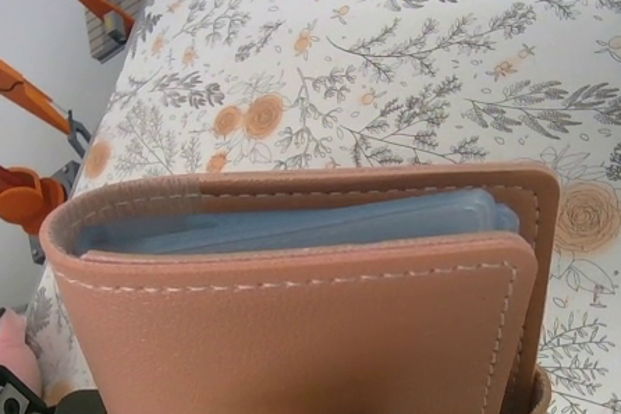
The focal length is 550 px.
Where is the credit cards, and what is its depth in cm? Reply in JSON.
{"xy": [300, 226], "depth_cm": 8.0}
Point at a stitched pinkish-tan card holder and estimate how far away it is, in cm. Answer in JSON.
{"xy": [307, 354], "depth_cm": 7.7}
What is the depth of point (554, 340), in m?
0.283
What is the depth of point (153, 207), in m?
0.087
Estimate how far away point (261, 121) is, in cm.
44.2
